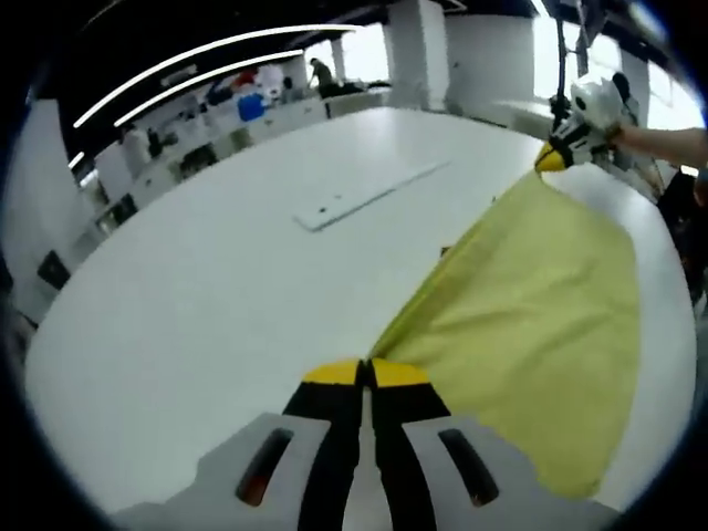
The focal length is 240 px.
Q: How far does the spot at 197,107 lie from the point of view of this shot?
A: 361.7 cm.
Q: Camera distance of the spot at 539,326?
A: 12.7 cm.
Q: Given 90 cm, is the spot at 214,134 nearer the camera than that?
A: No.
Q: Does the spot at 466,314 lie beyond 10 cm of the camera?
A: Yes.
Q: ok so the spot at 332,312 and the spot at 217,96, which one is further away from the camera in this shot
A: The spot at 217,96.
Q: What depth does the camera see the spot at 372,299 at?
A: 18.4 cm.
